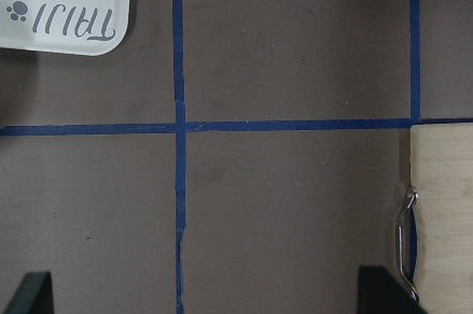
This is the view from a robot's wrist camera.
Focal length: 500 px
### If the gripper were to line up with the pale rectangular wooden cutting board at (458, 158), would it shift left or right?
Right

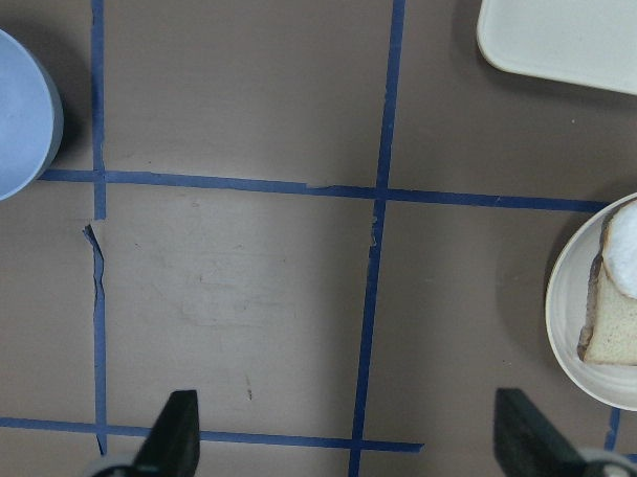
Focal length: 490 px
### If the gripper were to line up with the bread at (608, 340), would it shift left or right?
Right

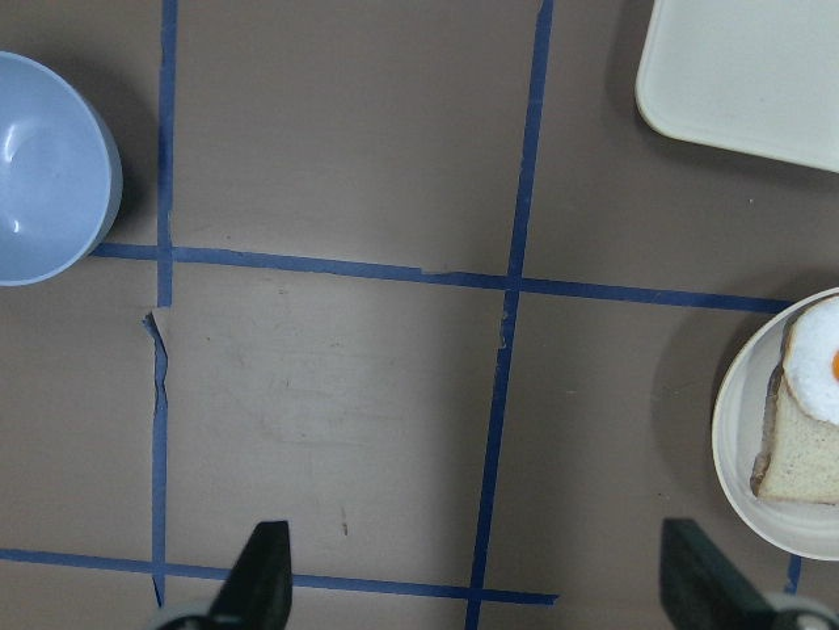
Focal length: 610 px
### If the gripper were to line up with the plate at (800, 528), would it shift left or right?
Right

